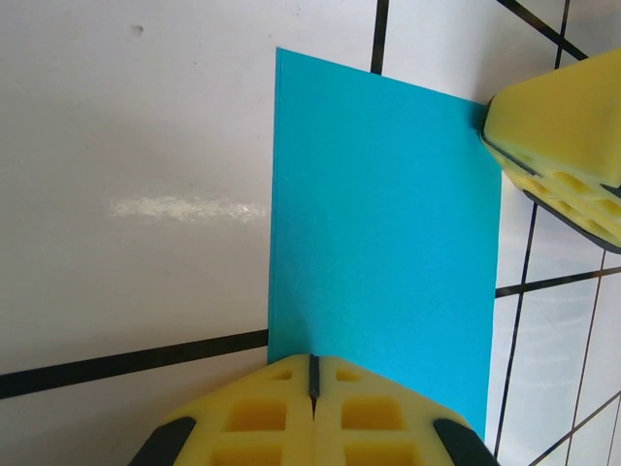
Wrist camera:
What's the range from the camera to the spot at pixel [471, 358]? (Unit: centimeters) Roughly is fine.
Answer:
14 cm.
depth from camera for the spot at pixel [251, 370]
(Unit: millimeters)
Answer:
86 mm.
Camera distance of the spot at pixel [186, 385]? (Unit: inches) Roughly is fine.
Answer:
3 in.
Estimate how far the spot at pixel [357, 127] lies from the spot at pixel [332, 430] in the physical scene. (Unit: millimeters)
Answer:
67 mm.
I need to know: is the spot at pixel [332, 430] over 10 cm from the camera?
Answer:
No.
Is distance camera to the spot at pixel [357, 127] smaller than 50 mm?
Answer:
No.
